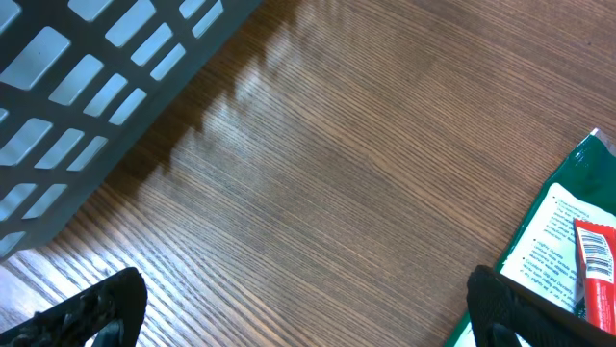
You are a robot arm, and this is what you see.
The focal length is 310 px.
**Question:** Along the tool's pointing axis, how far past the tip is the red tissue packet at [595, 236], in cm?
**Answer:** 9.2 cm.

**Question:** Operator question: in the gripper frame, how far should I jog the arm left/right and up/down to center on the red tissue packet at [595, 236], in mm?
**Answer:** 186 mm right, 52 mm down.

